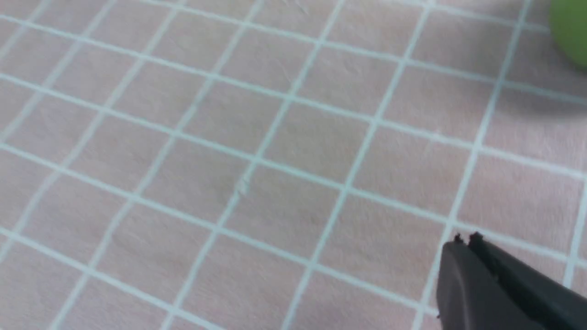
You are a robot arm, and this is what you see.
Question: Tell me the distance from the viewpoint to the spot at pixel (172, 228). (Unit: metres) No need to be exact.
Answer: 0.22 m

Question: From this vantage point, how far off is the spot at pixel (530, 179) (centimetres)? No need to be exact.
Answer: 20 cm

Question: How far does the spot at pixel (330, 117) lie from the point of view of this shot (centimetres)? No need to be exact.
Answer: 23 cm

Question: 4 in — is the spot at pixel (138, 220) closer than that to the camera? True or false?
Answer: False

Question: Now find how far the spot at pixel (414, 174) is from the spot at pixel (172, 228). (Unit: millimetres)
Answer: 129 mm

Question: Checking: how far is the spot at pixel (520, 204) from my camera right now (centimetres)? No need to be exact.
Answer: 19 cm

